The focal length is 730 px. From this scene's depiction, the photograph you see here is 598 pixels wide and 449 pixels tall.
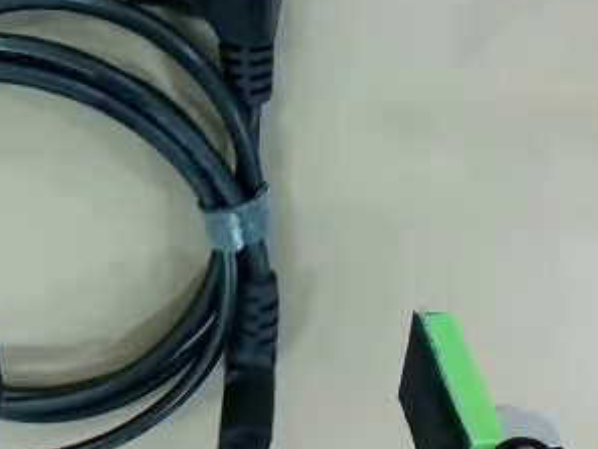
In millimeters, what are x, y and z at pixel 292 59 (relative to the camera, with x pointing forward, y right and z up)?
(208, -1, 48)

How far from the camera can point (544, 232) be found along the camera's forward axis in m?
0.25

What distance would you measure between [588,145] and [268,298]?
0.397 feet

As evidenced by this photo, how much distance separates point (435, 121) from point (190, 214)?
82mm

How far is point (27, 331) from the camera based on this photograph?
22.9 cm

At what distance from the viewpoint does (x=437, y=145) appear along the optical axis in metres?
0.23

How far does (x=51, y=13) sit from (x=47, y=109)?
0.095 feet

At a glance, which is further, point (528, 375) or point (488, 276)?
point (528, 375)

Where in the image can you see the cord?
(226, 224)

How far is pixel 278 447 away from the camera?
0.871 ft

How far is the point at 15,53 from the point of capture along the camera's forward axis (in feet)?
0.58

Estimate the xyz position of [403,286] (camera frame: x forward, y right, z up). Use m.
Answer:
(0.245, 0.036, -0.021)

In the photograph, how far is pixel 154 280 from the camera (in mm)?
229

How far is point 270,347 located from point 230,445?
3.3cm

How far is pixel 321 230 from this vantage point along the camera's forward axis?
0.23m

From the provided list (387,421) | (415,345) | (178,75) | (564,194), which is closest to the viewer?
(415,345)

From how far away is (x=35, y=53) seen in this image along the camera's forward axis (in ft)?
0.58

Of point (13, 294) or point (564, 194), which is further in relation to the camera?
point (564, 194)
